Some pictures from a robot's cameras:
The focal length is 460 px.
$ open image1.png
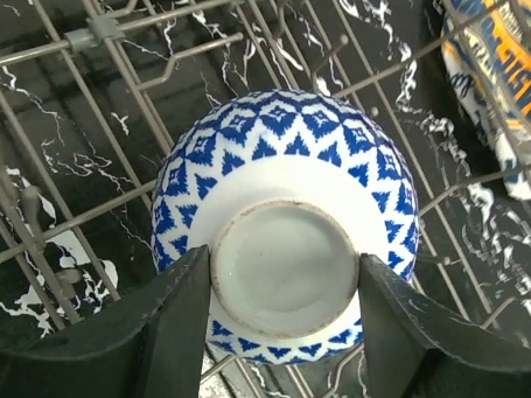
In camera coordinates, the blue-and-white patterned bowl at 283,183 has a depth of 147 mm.
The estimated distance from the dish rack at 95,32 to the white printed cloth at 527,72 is 393 mm.
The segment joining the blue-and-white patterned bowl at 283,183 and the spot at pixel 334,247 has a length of 26 mm.
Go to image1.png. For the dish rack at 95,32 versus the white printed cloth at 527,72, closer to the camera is the dish rack.
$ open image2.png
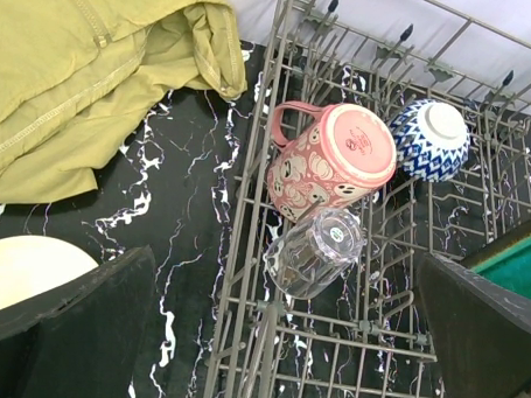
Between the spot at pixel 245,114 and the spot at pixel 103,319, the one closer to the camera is the spot at pixel 103,319.
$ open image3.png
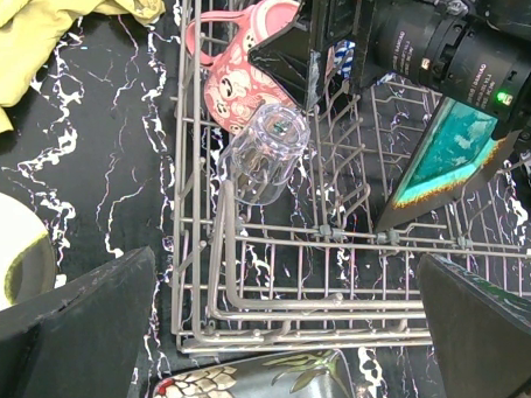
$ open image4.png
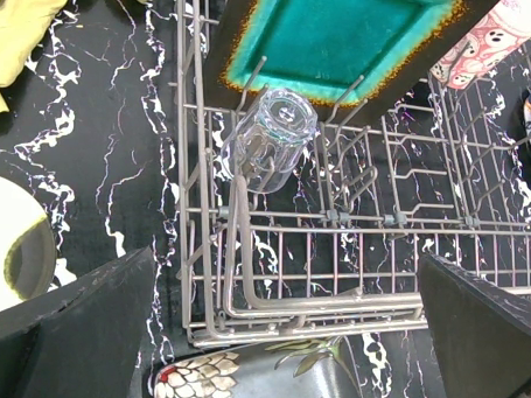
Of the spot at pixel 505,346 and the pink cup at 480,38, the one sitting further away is the pink cup at 480,38.
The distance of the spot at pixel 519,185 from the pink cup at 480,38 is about 238 mm.
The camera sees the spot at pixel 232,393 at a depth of 414 mm.
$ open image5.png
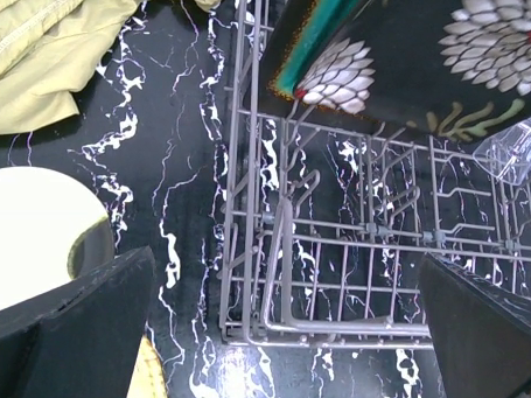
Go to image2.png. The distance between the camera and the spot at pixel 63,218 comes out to 470 mm.
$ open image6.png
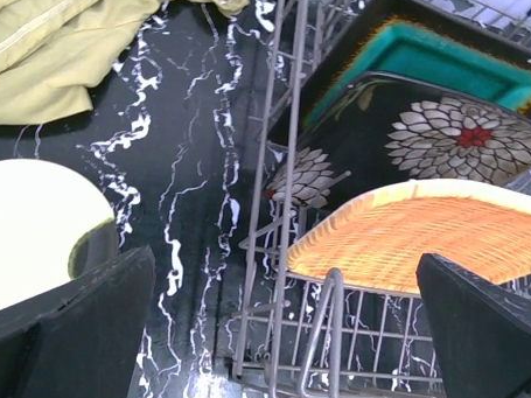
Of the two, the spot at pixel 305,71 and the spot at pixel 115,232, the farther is the spot at pixel 305,71.
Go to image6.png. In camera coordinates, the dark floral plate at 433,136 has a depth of 362 mm.
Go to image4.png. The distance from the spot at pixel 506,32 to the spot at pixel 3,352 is 564 mm.
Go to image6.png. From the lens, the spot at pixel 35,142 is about 428 mm away.
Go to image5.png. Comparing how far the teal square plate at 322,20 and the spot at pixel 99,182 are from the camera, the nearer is the teal square plate at 322,20.
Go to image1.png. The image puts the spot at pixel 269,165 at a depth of 149 mm.
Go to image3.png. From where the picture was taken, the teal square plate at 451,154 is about 478 mm away.
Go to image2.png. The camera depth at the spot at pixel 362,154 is 410 mm.
